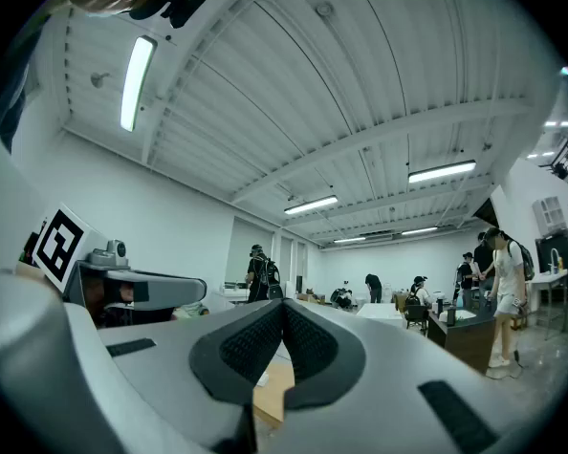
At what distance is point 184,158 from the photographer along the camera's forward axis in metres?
2.025

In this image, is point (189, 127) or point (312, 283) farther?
point (312, 283)

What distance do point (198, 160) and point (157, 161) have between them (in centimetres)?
83.5

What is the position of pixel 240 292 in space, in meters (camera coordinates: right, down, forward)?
(-0.886, 1.346, 2.734)

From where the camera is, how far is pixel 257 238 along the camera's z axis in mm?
4003

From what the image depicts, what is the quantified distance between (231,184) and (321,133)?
1.962 metres

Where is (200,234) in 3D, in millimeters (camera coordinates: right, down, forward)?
(-1699, 156, 2698)

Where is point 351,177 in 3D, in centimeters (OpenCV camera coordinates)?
(119.1, -88.0, 234.8)

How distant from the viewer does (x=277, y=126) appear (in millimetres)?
1569

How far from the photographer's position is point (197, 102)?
1.198m

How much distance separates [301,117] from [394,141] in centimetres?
130.6

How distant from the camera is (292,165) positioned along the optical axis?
6.850 ft

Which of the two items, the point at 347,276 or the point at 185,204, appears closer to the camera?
the point at 185,204

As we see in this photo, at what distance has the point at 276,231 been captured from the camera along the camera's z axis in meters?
4.496

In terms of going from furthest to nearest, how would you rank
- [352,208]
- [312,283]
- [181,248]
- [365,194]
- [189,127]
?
[312,283], [352,208], [365,194], [181,248], [189,127]

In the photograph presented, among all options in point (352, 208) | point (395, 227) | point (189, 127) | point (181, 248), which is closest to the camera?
point (189, 127)

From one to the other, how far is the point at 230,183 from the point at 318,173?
1714mm

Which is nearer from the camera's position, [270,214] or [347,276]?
[270,214]

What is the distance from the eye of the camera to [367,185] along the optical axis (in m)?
2.520

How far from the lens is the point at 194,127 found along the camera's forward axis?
1522 mm

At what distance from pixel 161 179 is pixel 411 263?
715.5 cm

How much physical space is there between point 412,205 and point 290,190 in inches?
123.17

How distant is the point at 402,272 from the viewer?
3.978 metres
